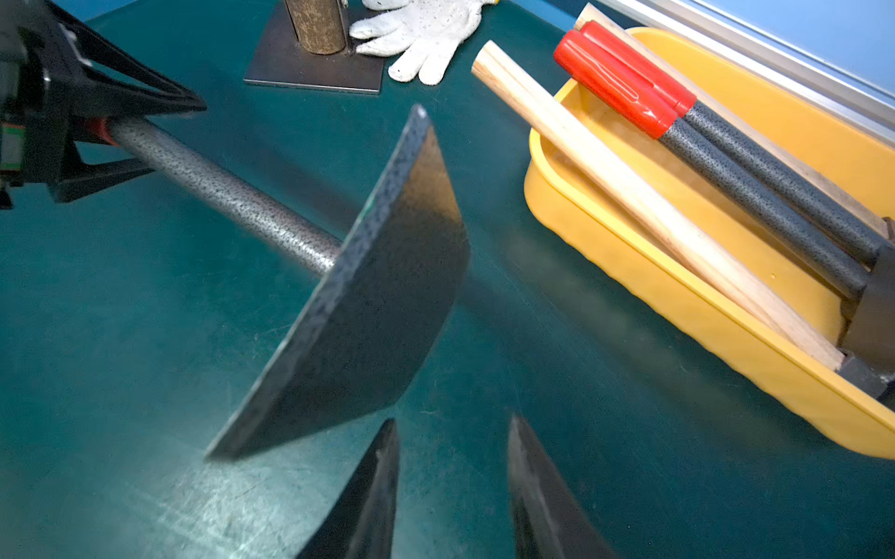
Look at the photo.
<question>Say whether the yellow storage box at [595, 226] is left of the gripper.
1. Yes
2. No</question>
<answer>2.</answer>
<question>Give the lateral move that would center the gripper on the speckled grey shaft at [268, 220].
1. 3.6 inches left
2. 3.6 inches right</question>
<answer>1.</answer>
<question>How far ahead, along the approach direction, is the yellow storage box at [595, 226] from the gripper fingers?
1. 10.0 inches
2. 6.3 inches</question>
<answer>2.</answer>
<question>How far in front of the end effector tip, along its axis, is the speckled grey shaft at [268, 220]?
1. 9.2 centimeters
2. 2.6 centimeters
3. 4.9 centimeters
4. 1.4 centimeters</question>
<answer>1.</answer>
